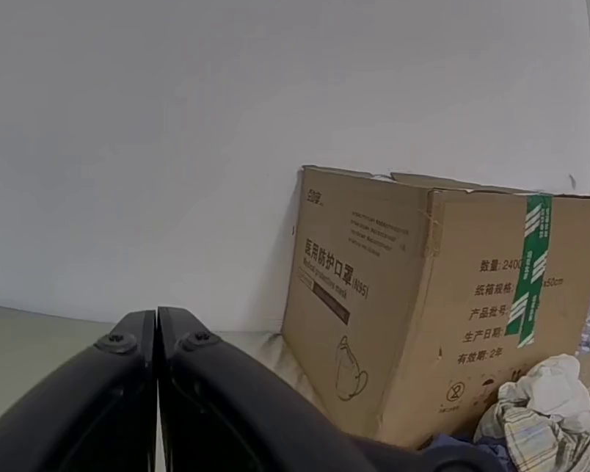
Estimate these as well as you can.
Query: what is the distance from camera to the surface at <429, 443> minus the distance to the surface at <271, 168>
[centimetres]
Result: Roughly -42.2 cm.
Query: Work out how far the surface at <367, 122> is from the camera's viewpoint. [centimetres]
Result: Approximately 123.8 cm.
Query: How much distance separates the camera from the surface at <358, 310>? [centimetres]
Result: The depth is 84.2 cm.
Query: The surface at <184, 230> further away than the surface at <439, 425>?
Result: Yes.
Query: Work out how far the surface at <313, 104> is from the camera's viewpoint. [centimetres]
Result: The surface at <313, 104> sits about 117.4 cm away.
